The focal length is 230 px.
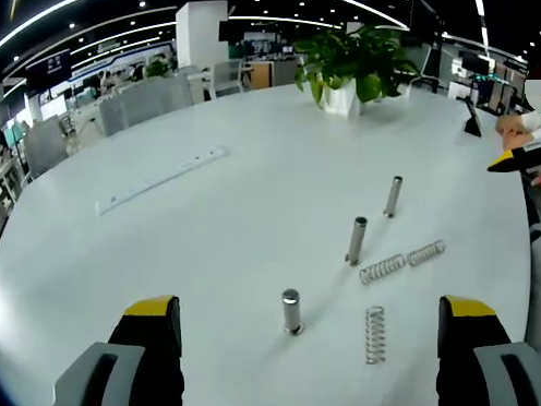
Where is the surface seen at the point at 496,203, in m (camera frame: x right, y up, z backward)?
(0.404, -0.003, -0.266)

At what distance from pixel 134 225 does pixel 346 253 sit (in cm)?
30.2

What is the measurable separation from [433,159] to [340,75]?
1.092 ft

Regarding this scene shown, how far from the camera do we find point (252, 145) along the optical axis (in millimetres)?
497

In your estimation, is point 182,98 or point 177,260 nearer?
point 177,260

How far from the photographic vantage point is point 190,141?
56.4cm

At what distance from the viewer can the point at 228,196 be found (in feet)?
1.137

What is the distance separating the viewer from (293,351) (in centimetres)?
16.1

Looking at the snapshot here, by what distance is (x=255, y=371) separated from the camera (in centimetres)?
14.9

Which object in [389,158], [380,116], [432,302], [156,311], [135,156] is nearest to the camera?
[156,311]

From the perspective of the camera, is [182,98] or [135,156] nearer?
[135,156]

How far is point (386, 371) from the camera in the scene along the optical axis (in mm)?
131

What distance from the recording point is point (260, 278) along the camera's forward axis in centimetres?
22.6

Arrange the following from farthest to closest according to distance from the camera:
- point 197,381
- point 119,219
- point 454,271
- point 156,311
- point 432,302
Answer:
point 119,219, point 454,271, point 432,302, point 197,381, point 156,311

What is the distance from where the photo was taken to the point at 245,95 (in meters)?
1.018

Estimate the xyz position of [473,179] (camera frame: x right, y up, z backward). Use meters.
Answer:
(0.409, 0.048, -0.333)

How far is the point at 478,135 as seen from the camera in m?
0.544

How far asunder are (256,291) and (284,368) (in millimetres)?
81

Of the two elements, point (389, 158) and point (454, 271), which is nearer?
point (454, 271)

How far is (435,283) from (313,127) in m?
0.488

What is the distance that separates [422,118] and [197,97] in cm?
267.8

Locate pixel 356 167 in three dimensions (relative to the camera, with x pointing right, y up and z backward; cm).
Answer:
(15.2, 6.4, -39.1)

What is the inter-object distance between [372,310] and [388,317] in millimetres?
17
